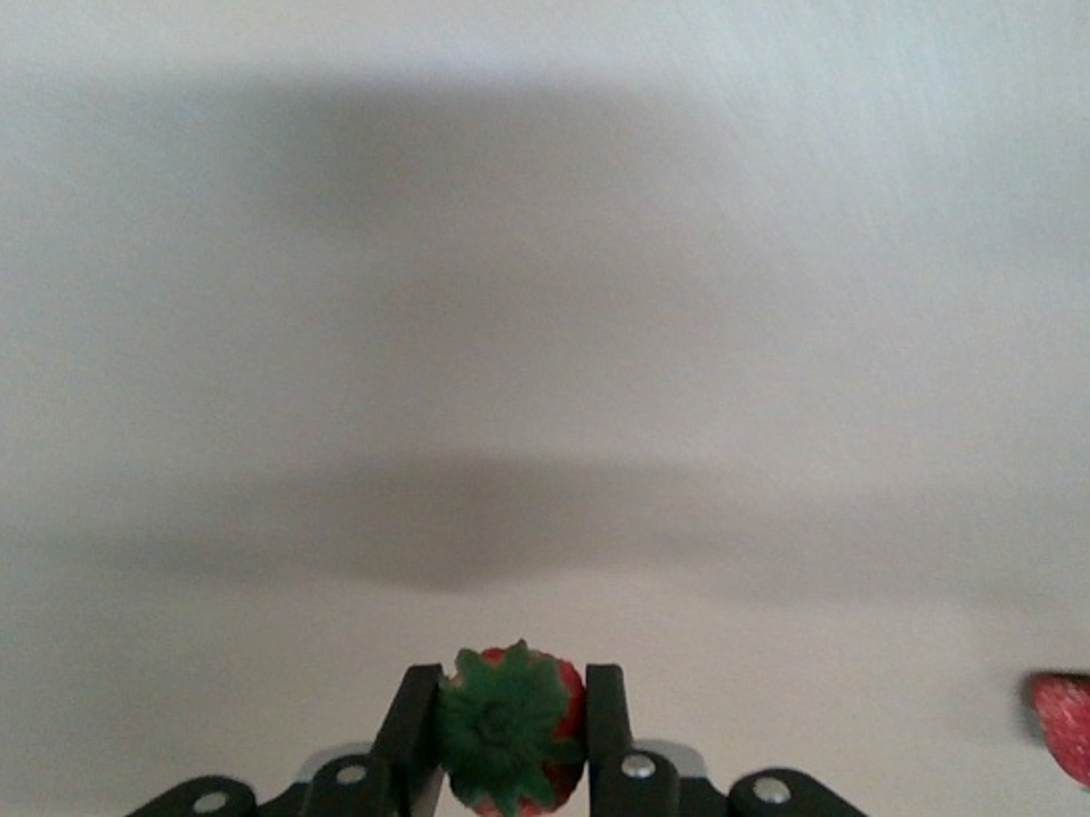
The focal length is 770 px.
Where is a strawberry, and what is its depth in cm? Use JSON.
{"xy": [507, 728], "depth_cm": 13.5}
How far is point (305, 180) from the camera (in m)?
0.196
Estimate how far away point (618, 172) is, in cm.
19.1
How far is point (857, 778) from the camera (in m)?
0.262
